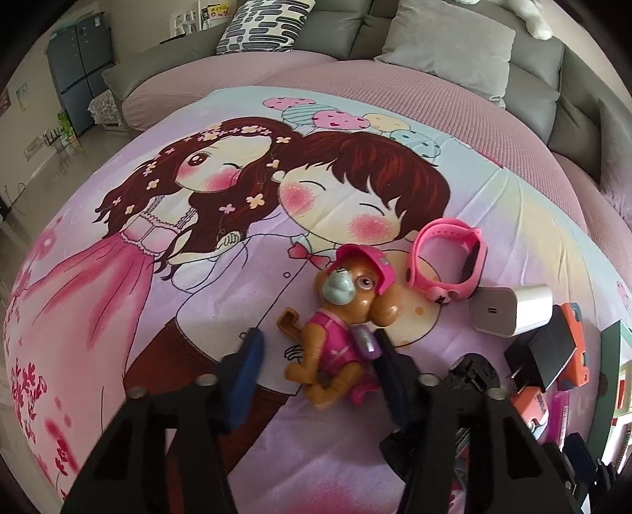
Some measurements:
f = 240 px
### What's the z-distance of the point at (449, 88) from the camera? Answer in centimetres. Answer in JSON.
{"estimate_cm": 38.8}

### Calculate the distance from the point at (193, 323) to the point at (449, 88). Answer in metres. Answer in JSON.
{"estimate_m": 0.665}

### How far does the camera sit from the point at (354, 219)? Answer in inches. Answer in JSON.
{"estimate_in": 6.2}

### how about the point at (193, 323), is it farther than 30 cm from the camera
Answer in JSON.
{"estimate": false}

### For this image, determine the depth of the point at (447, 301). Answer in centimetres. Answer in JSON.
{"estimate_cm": 12.6}

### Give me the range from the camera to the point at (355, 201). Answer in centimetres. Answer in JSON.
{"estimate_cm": 16.5}

